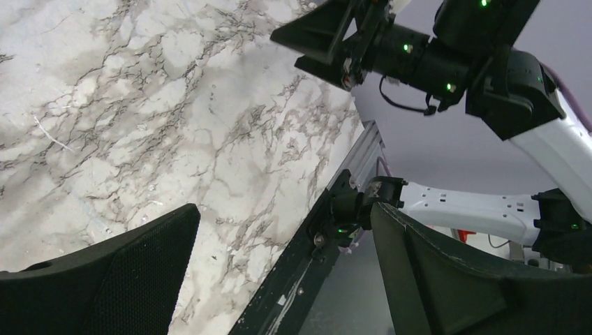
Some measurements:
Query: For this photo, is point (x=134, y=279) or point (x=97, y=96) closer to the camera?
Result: Point (x=134, y=279) sits closer.
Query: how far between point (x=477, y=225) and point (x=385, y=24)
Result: Estimated: 338 millimetres.
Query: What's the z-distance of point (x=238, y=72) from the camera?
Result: Roughly 456 millimetres.
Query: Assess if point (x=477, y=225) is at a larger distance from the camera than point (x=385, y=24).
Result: Yep.
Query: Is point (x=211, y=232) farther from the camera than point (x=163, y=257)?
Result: Yep.
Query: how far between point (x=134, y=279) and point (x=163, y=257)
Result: Roughly 20 millimetres in a straight line.
